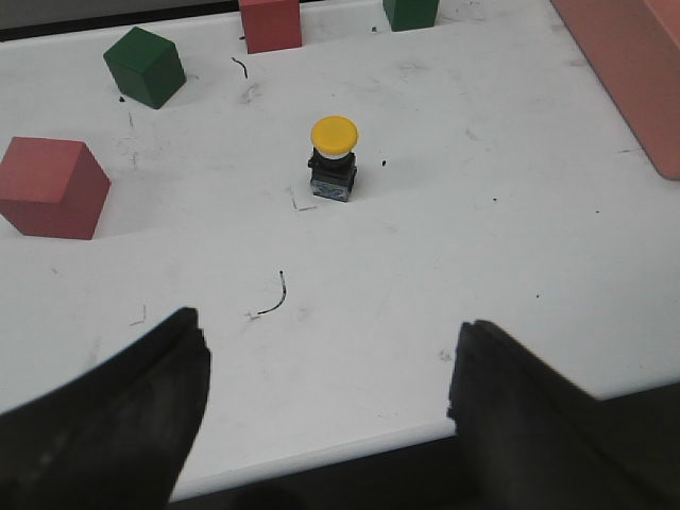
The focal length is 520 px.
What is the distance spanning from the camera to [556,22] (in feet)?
1.928

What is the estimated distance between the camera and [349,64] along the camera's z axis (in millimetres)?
554

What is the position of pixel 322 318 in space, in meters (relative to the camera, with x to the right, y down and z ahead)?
(-0.015, 0.069, 0.414)

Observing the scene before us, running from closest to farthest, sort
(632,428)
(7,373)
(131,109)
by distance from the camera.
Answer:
(632,428), (7,373), (131,109)

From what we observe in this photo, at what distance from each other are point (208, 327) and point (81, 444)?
13.83 inches

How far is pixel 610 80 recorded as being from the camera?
52.8 centimetres

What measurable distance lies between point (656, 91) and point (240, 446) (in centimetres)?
45.7

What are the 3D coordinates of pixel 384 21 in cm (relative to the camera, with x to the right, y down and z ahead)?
(4.8, -23.4, 58.6)

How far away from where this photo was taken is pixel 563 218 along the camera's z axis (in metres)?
0.463

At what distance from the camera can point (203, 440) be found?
1.208 feet

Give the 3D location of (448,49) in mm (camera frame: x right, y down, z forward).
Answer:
(117, -197, 566)

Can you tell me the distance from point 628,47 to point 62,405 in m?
0.555

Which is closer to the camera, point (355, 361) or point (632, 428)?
point (632, 428)

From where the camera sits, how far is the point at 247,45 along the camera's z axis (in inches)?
22.26

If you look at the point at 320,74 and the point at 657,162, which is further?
the point at 320,74

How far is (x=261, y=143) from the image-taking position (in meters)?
0.501

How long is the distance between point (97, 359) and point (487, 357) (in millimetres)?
371

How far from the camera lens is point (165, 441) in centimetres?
9.1

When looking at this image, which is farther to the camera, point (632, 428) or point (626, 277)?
point (626, 277)

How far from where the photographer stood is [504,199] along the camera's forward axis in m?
0.473

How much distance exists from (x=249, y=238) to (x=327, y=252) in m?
0.069

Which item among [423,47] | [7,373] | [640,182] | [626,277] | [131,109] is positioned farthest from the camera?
[423,47]
